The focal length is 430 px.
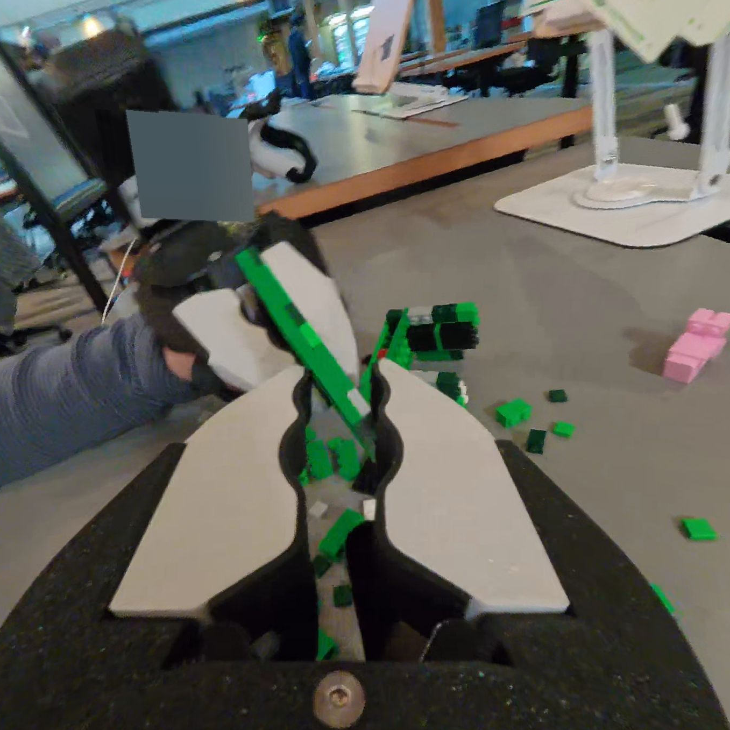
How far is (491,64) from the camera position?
4111 mm

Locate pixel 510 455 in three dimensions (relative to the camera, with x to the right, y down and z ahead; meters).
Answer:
(0.030, 0.019, 0.091)

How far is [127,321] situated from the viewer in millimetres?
288

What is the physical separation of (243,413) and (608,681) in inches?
3.22

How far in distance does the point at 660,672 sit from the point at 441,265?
414 millimetres

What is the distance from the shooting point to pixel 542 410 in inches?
9.86

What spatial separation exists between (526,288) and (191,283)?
269 mm

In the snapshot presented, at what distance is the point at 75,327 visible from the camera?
8.596ft

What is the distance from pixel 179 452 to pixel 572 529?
7.7cm

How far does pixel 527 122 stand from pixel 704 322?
1.774 feet

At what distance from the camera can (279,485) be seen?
81 mm

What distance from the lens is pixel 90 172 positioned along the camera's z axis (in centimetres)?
67.3

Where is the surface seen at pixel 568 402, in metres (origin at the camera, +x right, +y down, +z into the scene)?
(0.115, 0.023, 0.251)

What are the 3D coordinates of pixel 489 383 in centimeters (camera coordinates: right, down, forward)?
(7.8, 1.3, 27.9)

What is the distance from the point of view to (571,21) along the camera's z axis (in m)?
0.44

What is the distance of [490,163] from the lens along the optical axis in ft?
2.35

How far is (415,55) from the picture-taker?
16.460 feet

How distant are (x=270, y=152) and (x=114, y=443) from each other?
531 mm
